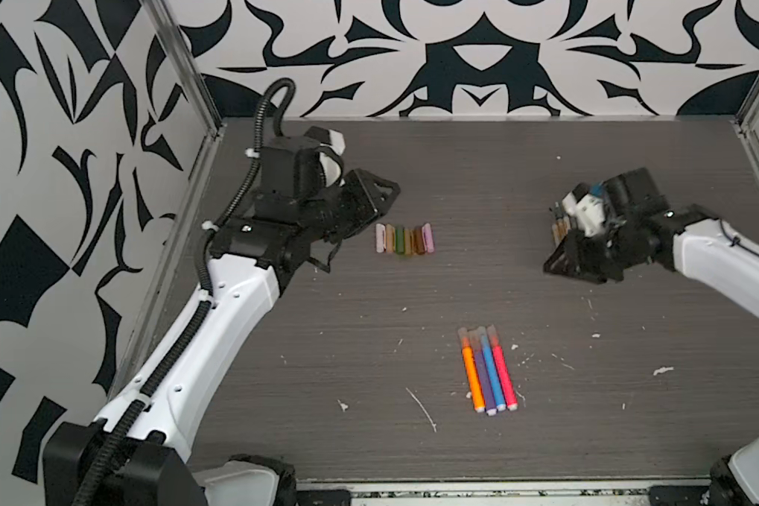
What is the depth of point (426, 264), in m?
1.01
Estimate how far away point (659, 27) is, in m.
1.11
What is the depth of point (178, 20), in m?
1.09
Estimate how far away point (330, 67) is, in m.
1.18
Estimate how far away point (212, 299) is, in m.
0.50
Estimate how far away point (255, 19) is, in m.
1.08
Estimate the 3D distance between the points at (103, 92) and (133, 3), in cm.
20.3
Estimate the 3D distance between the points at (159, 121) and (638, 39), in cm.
94.8
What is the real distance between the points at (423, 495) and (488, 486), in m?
0.09
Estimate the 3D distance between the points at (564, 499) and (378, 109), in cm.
82.9
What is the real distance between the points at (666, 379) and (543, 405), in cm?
20.0
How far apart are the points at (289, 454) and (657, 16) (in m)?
0.99
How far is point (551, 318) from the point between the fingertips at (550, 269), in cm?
10.6
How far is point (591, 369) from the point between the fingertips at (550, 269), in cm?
17.1
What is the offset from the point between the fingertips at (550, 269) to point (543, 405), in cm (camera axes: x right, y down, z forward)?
-1.6, 19.9, -3.6
